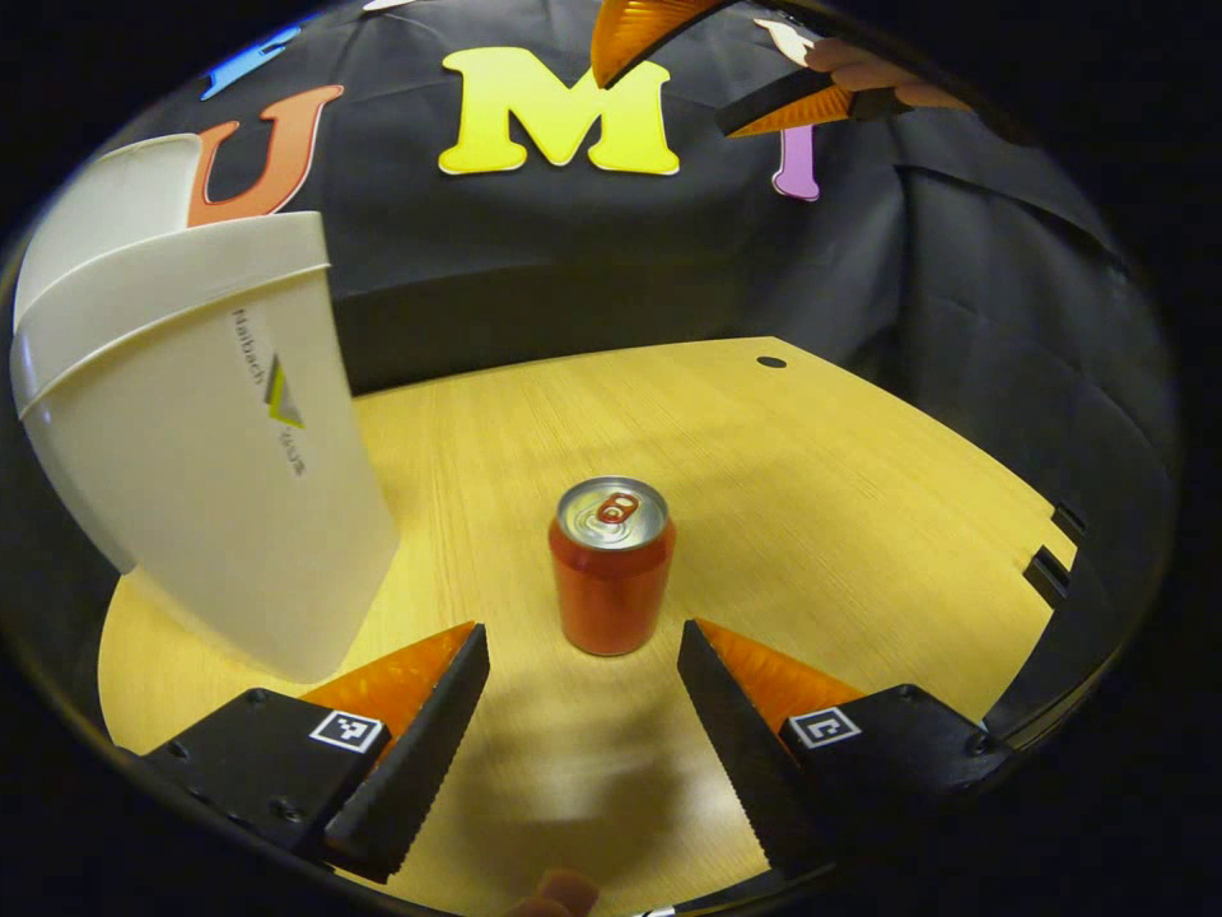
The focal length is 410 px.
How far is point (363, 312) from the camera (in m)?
0.434
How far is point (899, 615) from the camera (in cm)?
22.7
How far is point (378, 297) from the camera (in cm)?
42.9
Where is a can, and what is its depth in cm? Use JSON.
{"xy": [612, 564], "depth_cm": 16.3}
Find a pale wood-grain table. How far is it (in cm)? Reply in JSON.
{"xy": [859, 508], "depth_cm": 32.5}
